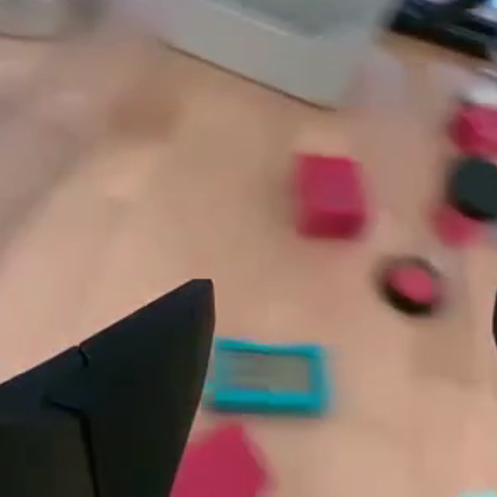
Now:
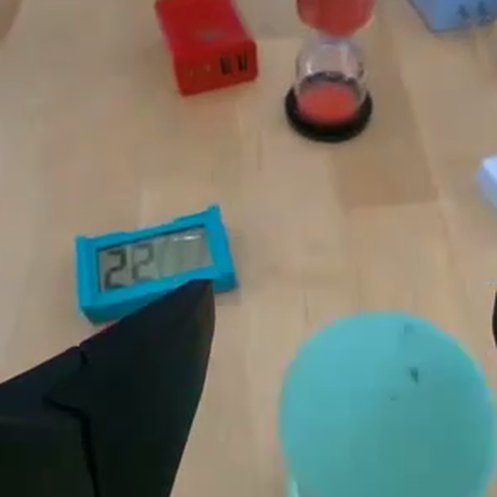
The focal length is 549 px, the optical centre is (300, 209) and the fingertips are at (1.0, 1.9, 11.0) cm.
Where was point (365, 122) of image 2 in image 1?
[440, 309]
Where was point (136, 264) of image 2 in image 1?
[254, 373]
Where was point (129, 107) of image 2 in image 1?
[256, 231]
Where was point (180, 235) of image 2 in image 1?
[289, 359]
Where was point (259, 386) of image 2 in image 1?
out of view
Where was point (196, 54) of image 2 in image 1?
[321, 208]
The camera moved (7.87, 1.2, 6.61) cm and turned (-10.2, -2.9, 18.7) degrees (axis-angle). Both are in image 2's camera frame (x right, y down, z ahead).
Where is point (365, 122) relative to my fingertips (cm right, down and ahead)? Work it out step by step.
In image 1: (440, 309)
Lens distortion: small
Without the rotation = (440, 309) rotated by (10.2, 2.9, -18.7) degrees = (477, 158)
Parallax in x = 477 - 365 = 112 px
Pixels from centre = 477 - 300 = 177 px
Depth = (focal length × move right - pixels from centre × move ahead) / parallax = (549 × 7.87 - 177 × 6.61) / 112 = (4320.63 - 1169.97) / 112 = 3150.66 / 112 = 28.1 cm
Right of the camera = (x - centre x) × depth / focal length = (365 - 300) × 28.1 / 549 = 3.3 cm
Down from the camera = (y - centre y) × depth / focal length = (122 - 209) × 28.1 / 549 = -4.5 cm
From the fingertips = (right, down, depth) - fingertips = (3.3, -4.5, 28.1) - (1.0, 1.9, 11.0) = (2.3, -6.4, 17.1) cm
Between the fingers? no
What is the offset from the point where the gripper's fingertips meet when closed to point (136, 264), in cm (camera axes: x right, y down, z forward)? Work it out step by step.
In image 1: (254, 373)
Lens distortion: small
Without the rotation = (254, 373) rotated by (10.2, 2.9, -18.7) degrees = (320, 274)
Parallax in x = 320 - 136 = 184 px
Pixels from centre = 320 - 300 = 20 px
Depth = (focal length × move right - pixels from centre × move ahead) / parallax = (549 × 7.87 - 20 × 6.61) / 184 = (4320.63 - 132.2) / 184 = 4188.43 / 184 = 22.8 cm
Right of the camera = (x - centre x) × depth / focal length = (136 - 300) × 22.8 / 549 = -6.8 cm
Down from the camera = (y - centre y) × depth / focal length = (264 - 209) × 22.8 / 549 = 2.3 cm
From the fingertips = (right, down, depth) - fingertips = (-6.8, 2.3, 22.8) - (1.0, 1.9, 11.0) = (-7.8, 0.4, 11.8) cm
Between the fingers? no
